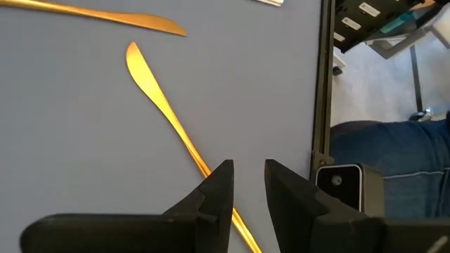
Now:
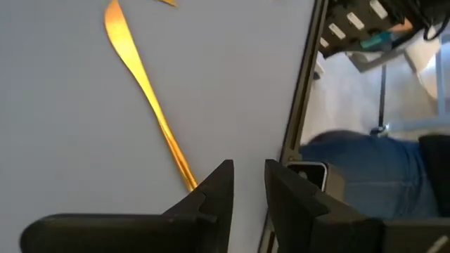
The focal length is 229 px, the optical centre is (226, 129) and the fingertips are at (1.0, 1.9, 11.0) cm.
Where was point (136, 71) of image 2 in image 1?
[158, 100]
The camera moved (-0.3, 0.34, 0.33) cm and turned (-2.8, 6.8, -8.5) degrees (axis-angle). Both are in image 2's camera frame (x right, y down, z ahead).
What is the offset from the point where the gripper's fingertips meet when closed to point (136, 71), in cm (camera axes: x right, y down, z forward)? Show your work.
In image 1: (158, 100)
Lens distortion: small
With the camera's turn undone = (158, 100) rotated by (2.8, -6.8, 8.5) degrees = (133, 75)
Shift in y = 75 - 71 = 4 px, too small to triangulate
Depth by eye ≈ 16.5 cm
Right of the camera = (x - centre x) × depth / focal length = (136 - 226) × 16.5 / 229 = -6.5 cm
Down from the camera = (y - centre y) × depth / focal length = (71 - 129) × 16.5 / 229 = -4.2 cm
From the fingertips = (right, down, depth) - fingertips = (-6.5, -4.2, 16.5) - (1.0, 1.9, 11.0) = (-7.5, -6.1, 5.5) cm
Is that point where the fingertips would close? no
